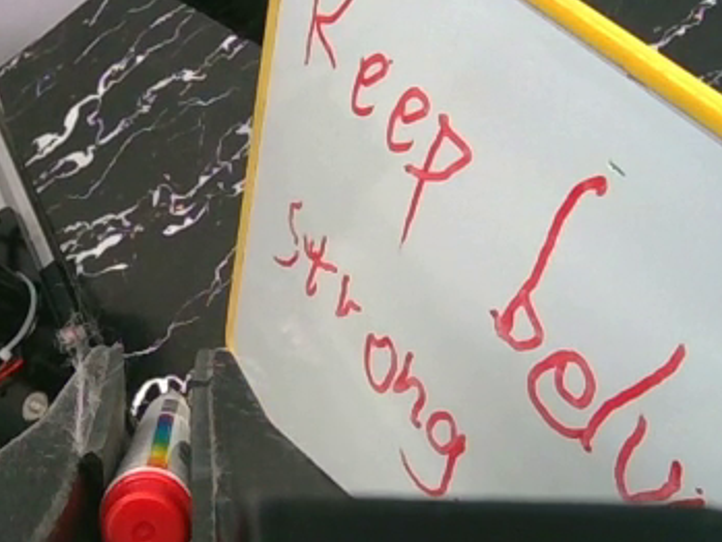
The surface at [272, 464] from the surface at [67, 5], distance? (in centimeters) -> 77.5
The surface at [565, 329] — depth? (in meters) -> 0.256
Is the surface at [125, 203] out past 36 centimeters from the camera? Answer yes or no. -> Yes.
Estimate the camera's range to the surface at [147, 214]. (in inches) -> 23.2
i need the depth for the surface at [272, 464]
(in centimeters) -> 9.3
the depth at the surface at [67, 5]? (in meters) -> 0.776
